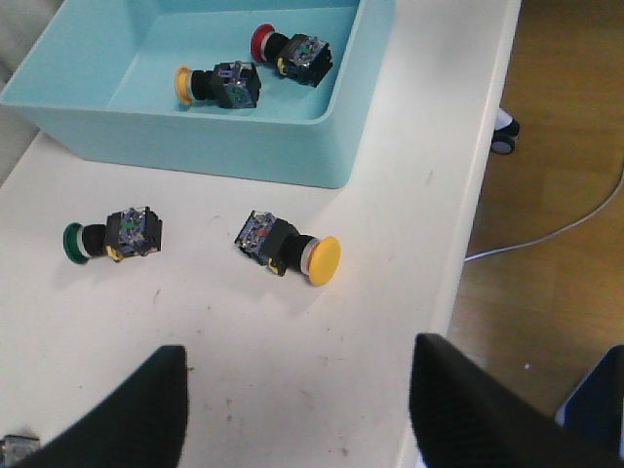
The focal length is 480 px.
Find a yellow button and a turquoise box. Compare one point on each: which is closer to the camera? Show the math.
Yellow button: pixel (326, 253), depth ≈ 33.6 cm
Turquoise box: pixel (94, 83), depth ≈ 49.2 cm
Compare the depths: 33.6 < 49.2
Answer: yellow button
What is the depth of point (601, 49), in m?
1.354
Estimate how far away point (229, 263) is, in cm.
39.3
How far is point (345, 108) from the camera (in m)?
0.338
